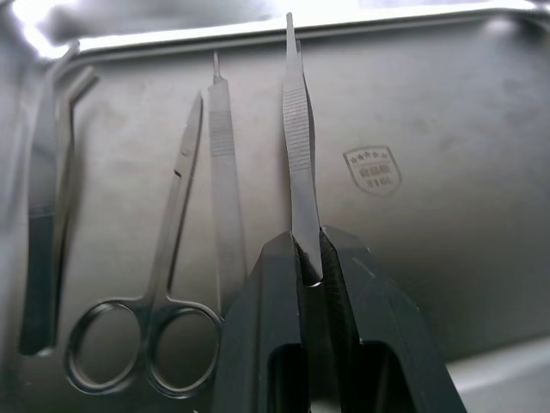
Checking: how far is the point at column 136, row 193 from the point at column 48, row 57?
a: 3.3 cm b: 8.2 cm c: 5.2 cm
b
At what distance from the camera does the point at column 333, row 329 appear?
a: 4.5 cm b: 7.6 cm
b
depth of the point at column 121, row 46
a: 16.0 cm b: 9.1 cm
a
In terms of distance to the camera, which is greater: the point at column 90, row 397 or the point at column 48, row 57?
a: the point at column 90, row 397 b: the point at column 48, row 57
b
